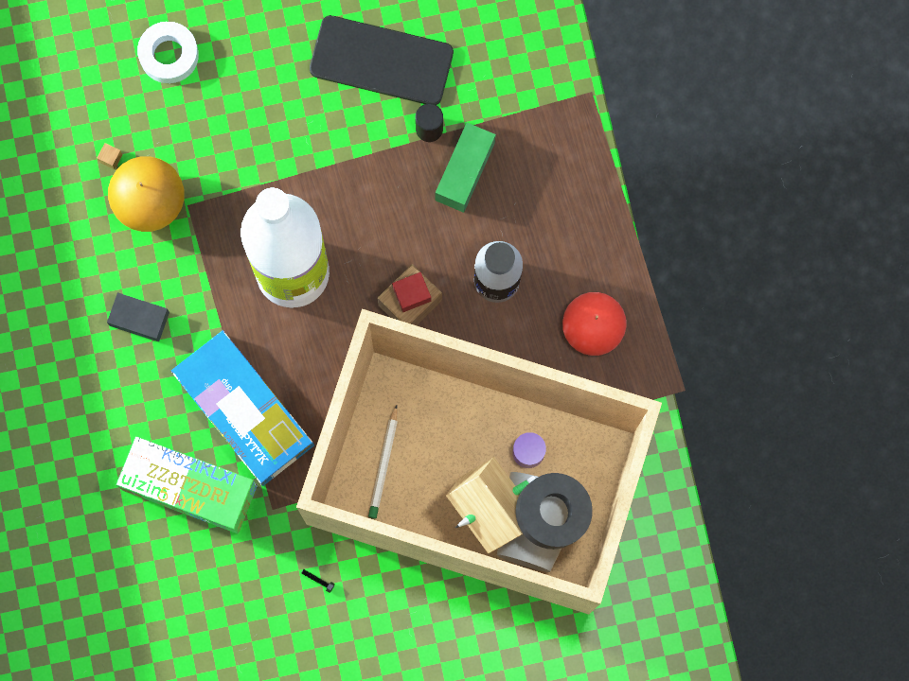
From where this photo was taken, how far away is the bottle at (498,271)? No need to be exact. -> 7 feet
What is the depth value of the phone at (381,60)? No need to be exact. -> 8 feet
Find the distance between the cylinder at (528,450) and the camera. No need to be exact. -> 8 feet
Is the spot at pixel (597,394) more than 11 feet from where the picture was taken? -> No
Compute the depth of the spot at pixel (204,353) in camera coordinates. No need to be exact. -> 8 feet
